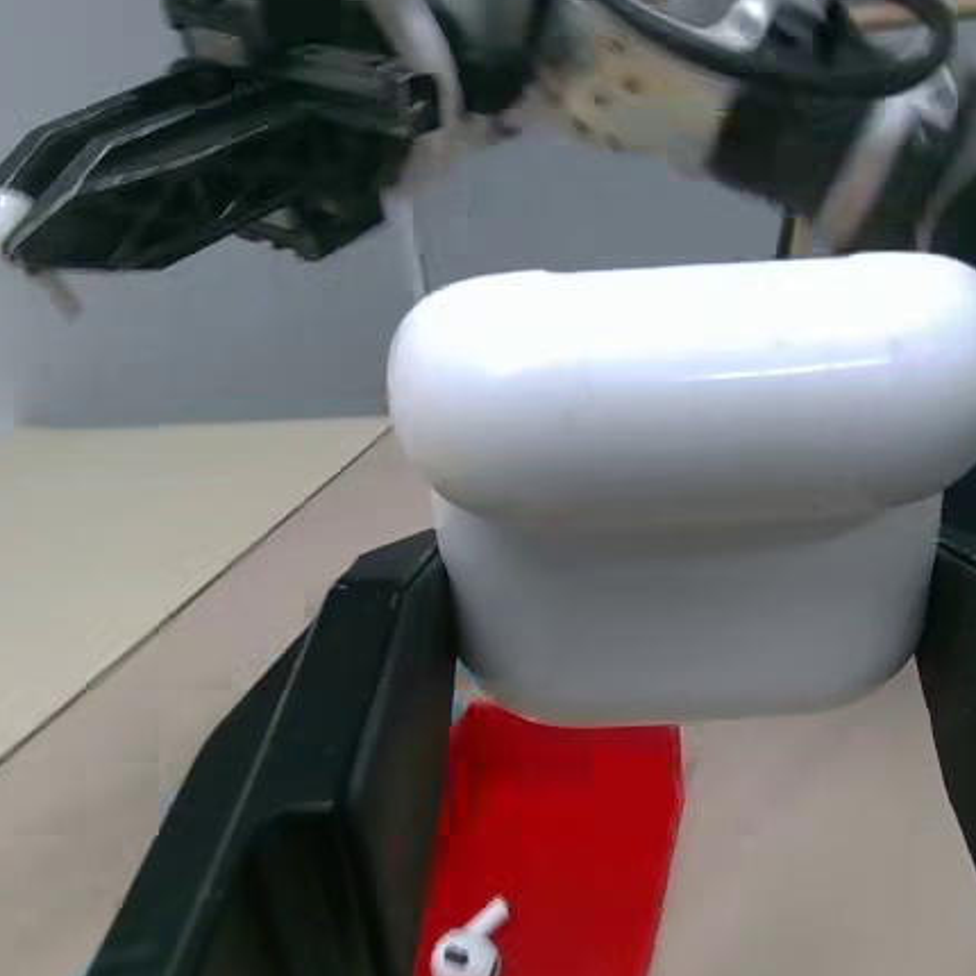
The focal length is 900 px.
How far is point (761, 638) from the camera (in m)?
0.087
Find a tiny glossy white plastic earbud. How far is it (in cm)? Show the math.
Position in the image: (466, 963)
Endpoints: (436, 942), (496, 950)
Size in the image = √((496 - 436)² + (950 - 942)²) = 61 px
Actual size ≈ 1.6 cm
Depth = focal length × actual size / size in the image = 900 × 1.6 / 61 = 23.6 cm
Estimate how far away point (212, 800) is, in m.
0.061
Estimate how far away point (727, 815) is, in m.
0.277
